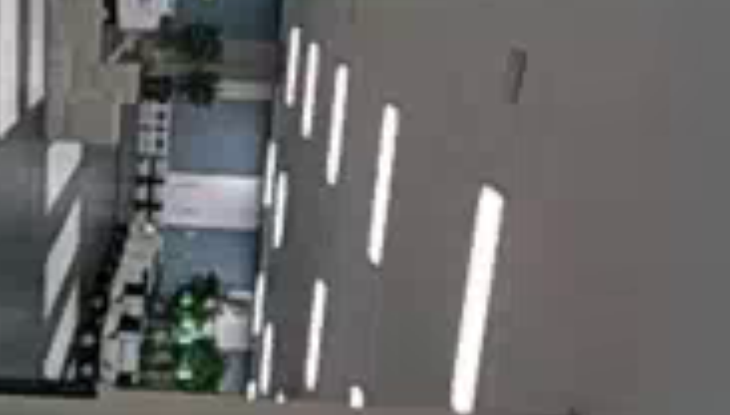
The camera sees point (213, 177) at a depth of 1432.2 cm.
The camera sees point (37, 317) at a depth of 647.8 cm.
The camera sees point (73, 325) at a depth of 833.7 cm.
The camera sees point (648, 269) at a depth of 309.6 cm.
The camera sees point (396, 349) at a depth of 610.7 cm.
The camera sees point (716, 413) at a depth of 270.9 cm.
